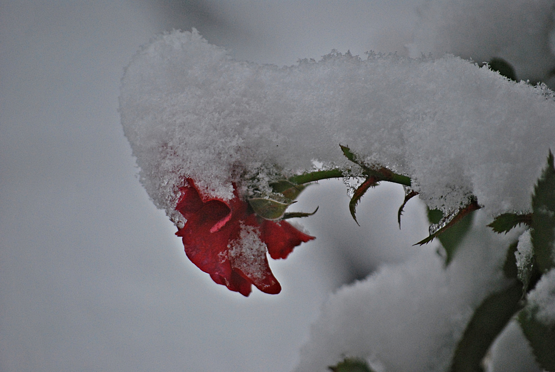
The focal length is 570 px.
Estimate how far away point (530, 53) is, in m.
0.290
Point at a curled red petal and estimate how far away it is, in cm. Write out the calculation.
Position in the image: (209, 241)
Edge pixels: (205, 203), (212, 273)
Apparent span = sqrt((212 - 205)^2 + (273 - 203)^2) = 70 px
Real span ≈ 2.4 cm
Distance = focal length * real span / apparent span = 570 * 2.4 / 70 = 19.5 cm
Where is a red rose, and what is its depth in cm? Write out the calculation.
Position in the image: (234, 240)
Edge pixels: (175, 207), (280, 286)
Apparent span = sqrt((280 - 175)^2 + (286 - 207)^2) = 131 px
Real span ≈ 4.7 cm
Distance = focal length * real span / apparent span = 570 * 4.7 / 131 = 20.5 cm
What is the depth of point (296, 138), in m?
0.203
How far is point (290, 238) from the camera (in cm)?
22.8
